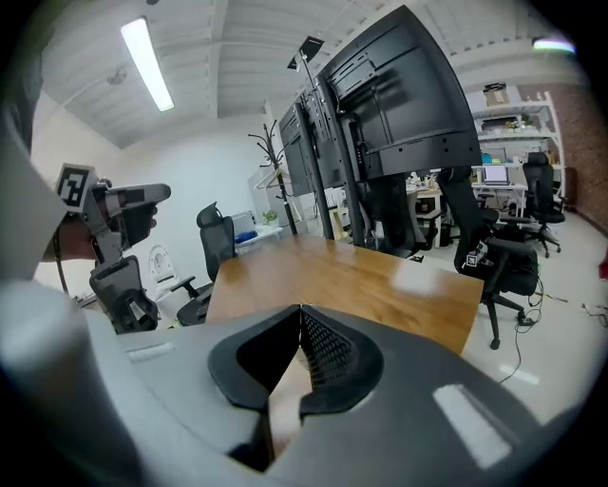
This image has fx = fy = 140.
Input: What's the range from the camera to point [197, 228]? Tell me briefly.
Output: Somewhere near 71.4 in.
Input: Of point [197, 138] and point [299, 184], which has the smaller depth? Tell me briefly.
Output: Point [299, 184] is closer to the camera.
Input: Camera distance of point [351, 111]? Tell me briefly.
Output: About 17.9 in.
Input: Is it point [310, 162] or point [339, 124] that's closer to the camera? Tell me briefly.
Output: Point [339, 124] is nearer.
Input: Can you estimate how far point [339, 124] is from point [414, 202]? Tell me briefly.
Output: About 28.5 in apart.
Input: Find the real distance, not the image one, between point [310, 162] and point [299, 184]. Tell me briefly.
Output: Around 13.4 in.
Input: What's the depth to point [414, 202]? Tell me briefly.
Output: 31.2 in, roughly.
